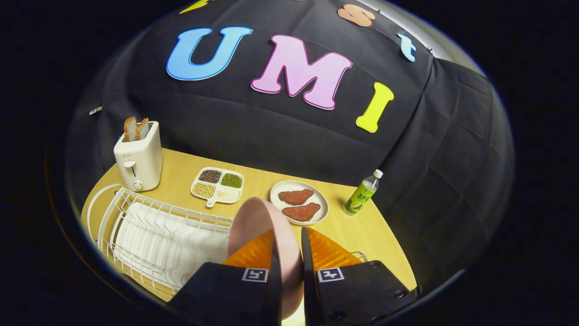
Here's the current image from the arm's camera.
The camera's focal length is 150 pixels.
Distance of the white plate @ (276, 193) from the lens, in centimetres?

It's roughly 47.6 centimetres from the lens.

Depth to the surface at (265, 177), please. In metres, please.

The surface at (265, 177) sits about 0.548 metres away.

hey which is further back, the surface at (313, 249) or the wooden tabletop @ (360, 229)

Farther: the wooden tabletop @ (360, 229)

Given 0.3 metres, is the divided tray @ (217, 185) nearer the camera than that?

no

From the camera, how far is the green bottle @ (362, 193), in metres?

Maybe 0.452 metres.

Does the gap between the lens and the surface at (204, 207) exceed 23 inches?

no

